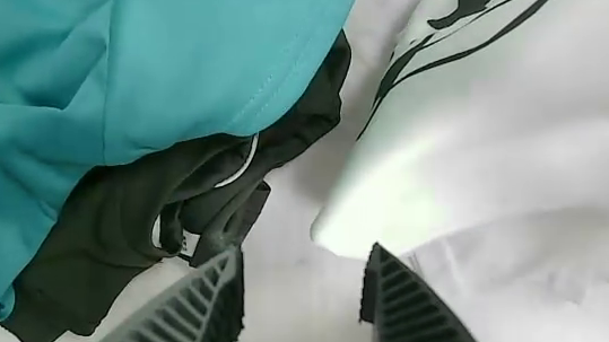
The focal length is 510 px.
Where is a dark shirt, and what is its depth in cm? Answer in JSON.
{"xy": [170, 192], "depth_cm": 22.2}
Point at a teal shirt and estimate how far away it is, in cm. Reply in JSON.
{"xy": [104, 45], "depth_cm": 18.6}
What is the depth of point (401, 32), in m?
0.236
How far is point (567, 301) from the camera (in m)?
0.241
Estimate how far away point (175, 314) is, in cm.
10.2
